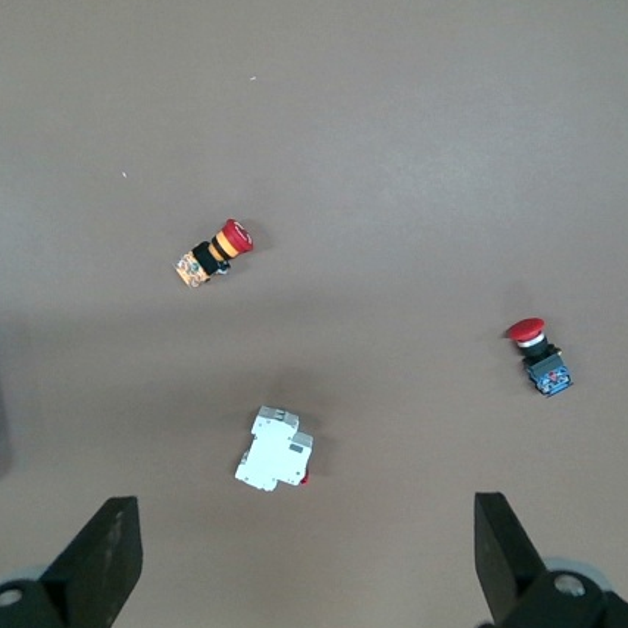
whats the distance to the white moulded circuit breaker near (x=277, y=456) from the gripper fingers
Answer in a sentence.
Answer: The distance from the fingertips to the white moulded circuit breaker near (x=277, y=456) is 44.4 centimetres.
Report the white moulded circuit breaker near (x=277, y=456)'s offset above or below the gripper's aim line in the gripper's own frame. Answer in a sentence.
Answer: The gripper's vertical error to the white moulded circuit breaker near (x=277, y=456), expressed in its own frame, is 15.4 centimetres down.
